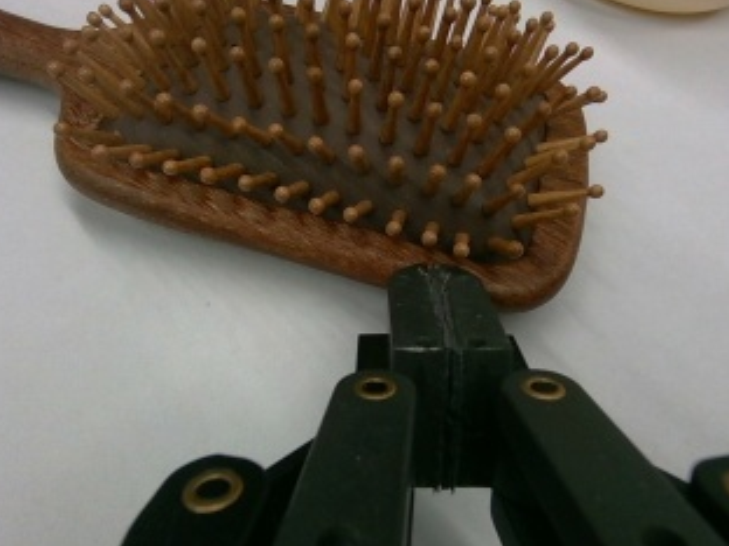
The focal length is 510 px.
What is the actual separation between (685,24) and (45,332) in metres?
0.238

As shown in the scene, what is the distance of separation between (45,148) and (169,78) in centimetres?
5.8

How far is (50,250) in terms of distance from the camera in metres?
0.121

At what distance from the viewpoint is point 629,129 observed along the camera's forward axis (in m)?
0.157

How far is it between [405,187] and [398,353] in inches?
1.52

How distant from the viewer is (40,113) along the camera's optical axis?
144mm

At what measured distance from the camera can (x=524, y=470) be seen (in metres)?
0.059

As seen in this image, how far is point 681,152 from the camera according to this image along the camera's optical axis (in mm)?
153

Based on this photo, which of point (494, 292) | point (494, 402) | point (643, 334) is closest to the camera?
point (494, 402)

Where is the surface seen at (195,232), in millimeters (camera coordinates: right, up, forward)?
(-33, 8, 99)

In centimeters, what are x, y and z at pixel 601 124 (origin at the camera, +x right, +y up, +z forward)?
(7.5, 4.7, 15.7)

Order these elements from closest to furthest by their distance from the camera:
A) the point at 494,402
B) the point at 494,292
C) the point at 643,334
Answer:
the point at 494,402
the point at 494,292
the point at 643,334

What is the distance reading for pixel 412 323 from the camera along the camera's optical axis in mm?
77

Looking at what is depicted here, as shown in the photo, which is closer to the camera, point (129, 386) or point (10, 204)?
point (129, 386)

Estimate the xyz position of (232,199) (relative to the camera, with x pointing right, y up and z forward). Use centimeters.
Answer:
(-2.5, 1.4, 9.9)

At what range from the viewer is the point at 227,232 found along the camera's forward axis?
9.8cm

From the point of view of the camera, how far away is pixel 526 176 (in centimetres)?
9.8

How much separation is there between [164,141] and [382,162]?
0.141 ft

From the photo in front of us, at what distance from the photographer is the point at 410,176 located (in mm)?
99

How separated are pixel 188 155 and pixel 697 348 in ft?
0.402

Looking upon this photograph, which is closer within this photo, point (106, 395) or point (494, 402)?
point (494, 402)

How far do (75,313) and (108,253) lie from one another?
0.054 feet
